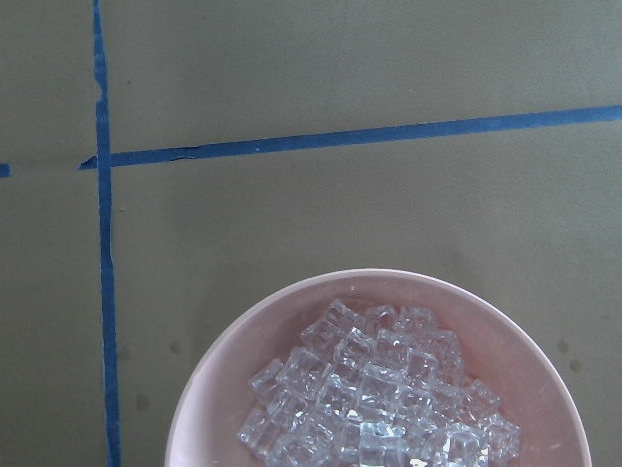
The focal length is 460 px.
- Is the spot at pixel (89, 283) nearer to the point the photo was taken from than the spot at pixel (581, 433)? Return a boolean.
- false
- Is the spot at pixel (446, 351) nearer to the point the photo was taken from than the spot at pixel (201, 22)? Return a boolean.
- true
- Distance of the spot at pixel (63, 286) from camera < 20 in? Return a boolean.
- true
- The spot at pixel (506, 221) is how far from the camera? Answer in a sentence.
- That's 13 in.
- In three-dimensional space, how far apart are the spot at pixel (201, 22) and the spot at pixel (596, 339)? Tell me briefly.
- Best guess: 14 in.
- Camera distance of the spot at pixel (596, 339)? Tell me briefly.
- 12 in from the camera.
